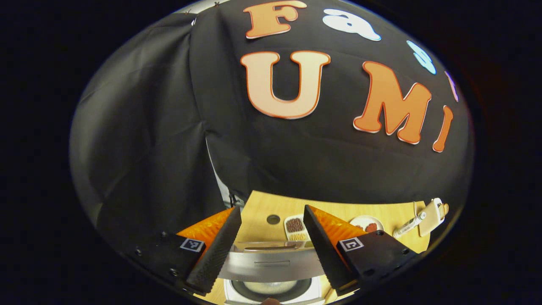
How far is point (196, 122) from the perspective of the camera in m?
0.600

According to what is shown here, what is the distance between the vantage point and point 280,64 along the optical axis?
364 mm

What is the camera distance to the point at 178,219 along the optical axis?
539 millimetres

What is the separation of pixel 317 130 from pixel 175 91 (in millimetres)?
624

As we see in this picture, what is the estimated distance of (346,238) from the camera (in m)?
0.071

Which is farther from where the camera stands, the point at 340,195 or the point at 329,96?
the point at 340,195

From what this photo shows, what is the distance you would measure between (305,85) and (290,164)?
1.216 feet

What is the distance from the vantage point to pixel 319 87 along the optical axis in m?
0.373

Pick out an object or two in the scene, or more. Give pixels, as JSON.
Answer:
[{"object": "open rice cooker", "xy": [271, 271]}]

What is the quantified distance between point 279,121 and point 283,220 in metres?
0.445

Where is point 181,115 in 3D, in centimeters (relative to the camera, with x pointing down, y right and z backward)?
(-20.5, -41.1, -49.2)

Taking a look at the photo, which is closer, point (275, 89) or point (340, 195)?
point (275, 89)

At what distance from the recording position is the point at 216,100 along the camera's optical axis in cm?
52.2

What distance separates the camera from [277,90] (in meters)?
0.425

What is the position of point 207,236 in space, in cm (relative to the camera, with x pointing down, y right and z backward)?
(7.1, -4.9, -7.8)

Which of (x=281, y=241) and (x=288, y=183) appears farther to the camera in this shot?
(x=288, y=183)

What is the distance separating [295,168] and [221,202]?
31.85 inches

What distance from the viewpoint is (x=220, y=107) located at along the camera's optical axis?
0.537 metres
